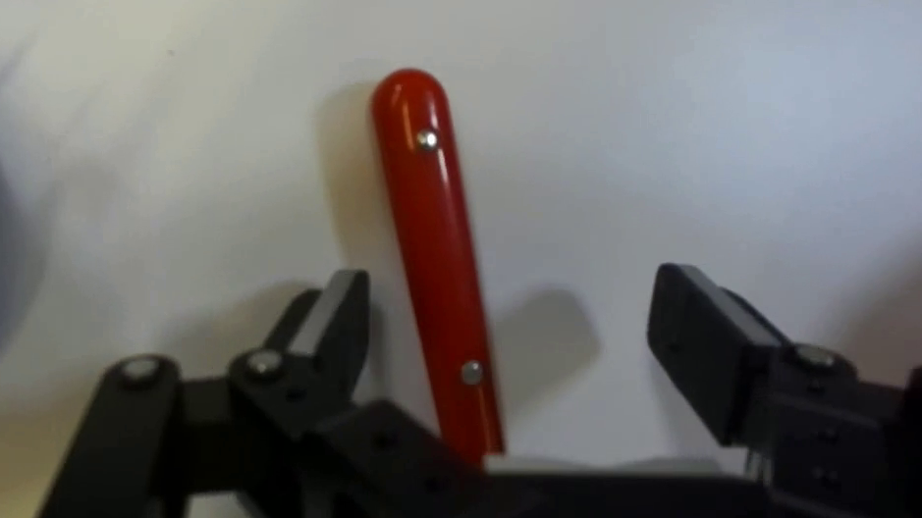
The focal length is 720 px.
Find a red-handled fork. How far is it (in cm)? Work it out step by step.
Position in the image: (434, 259)
Opposite edges: (404, 275), (476, 261)
Span in the image = sqrt((476 - 404)^2 + (275 - 261)^2) = 73 px
Physical span: about 1.7 cm
Depth = focal length * physical span / span in the image = 720 * 1.7 / 73 = 16.8 cm
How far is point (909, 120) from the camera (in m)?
0.200
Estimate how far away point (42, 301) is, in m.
0.157
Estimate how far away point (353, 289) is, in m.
0.148
